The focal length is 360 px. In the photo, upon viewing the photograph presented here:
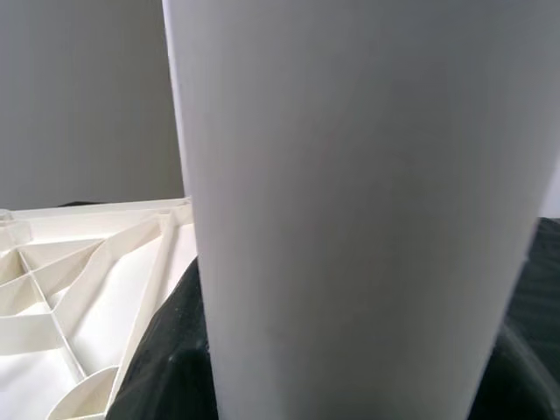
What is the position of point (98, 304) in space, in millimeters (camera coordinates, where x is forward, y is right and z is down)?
(377, -195, 107)

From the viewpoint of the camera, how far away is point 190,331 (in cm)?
6.7

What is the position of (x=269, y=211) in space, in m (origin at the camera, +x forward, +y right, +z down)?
(0.052, -0.002, 0.001)

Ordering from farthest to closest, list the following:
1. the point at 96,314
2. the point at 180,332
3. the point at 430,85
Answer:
the point at 96,314 > the point at 180,332 > the point at 430,85

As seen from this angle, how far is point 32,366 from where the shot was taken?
0.286m

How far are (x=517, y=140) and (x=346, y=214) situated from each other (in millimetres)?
26

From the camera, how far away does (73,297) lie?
0.378m

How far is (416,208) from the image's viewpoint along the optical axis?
0.050 metres

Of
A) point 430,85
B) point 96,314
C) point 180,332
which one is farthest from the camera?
point 96,314

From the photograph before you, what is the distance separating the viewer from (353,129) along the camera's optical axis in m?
0.047

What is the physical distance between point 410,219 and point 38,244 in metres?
0.572

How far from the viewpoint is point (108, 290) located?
40.5 centimetres

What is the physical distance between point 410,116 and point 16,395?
0.330 m

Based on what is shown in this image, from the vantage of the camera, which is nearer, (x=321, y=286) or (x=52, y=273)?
(x=321, y=286)

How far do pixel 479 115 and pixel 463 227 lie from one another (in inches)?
0.62

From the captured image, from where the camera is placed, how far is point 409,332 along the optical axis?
2.28 inches

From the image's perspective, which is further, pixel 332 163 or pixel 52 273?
pixel 52 273

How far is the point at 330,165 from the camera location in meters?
0.049

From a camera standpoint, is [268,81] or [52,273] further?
[52,273]

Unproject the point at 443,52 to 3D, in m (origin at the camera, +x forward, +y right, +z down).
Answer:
(0.044, 0.020, -0.019)

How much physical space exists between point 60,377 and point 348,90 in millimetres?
322

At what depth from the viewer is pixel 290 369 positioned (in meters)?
0.061

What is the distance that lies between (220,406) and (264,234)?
3.9cm
